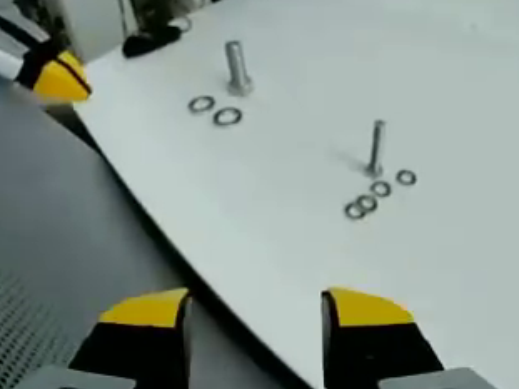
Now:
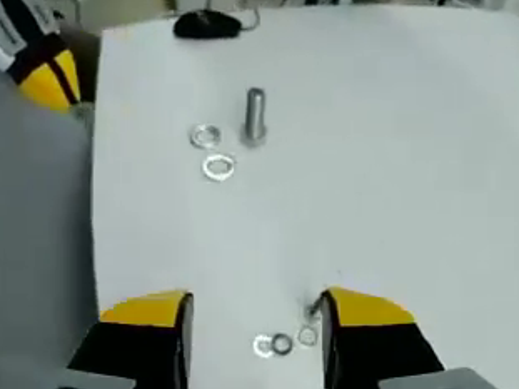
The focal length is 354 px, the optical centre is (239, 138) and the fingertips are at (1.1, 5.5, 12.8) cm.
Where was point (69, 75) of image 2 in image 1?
[77, 69]
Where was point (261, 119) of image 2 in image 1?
[243, 70]
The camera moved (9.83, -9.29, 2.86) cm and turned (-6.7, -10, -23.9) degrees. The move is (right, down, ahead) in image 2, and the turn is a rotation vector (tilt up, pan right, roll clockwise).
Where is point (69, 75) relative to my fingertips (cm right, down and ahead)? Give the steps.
Same point in image 1: (77, 69)
Lens distortion: large, but it mostly cancels out here
With the camera's turn undone = (77, 69) rotated by (6.7, 10, 23.9) degrees = (189, -16)
Disparity in x = 189 - 69 = 120 px
Pixels from centre = 189 - 239 = -50 px
Depth = (focal length × move right - pixels from centre × move ahead) / disparity = (354 × 9.83 - (-50) × 2.86) / 120 = (3479.82 - (-143)) / 120 = 3622.82 / 120 = 30.2 cm
Right of the camera ≈ -16.1 cm
Down from the camera ≈ -5.8 cm
Offset = (right, down, depth) - fingertips = (-16.1, -5.8, 30.2) - (1.1, 5.5, 12.8) = (-17.2, -11.3, 17.4) cm
If I closed now, would that point be between the fingertips? no
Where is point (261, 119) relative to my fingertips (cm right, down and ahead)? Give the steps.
Same point in image 1: (243, 70)
Lens distortion: small
With the camera's turn undone = (243, 70) rotated by (6.7, 10, 23.9) degrees = (343, 46)
Disparity in x = 343 - 261 = 82 px
Pixels from centre = 343 - 239 = 104 px
Depth = (focal length × move right - pixels from centre × move ahead) / disparity = (354 × 9.83 - 104 × 2.86) / 82 = (3479.82 - 297.44) / 82 = 3182.38 / 82 = 38.8 cm
Right of the camera = (x - centre x) × depth / focal length = (261 - 239) × 38.8 / 354 = 2.4 cm
Down from the camera = (y - centre y) × depth / focal length = (119 - 138) × 38.8 / 354 = -2.1 cm
Offset = (right, down, depth) - fingertips = (2.4, -2.1, 38.8) - (1.1, 5.5, 12.8) = (1.3, -7.6, 26.0) cm
If I closed now, would that point be between the fingertips? no
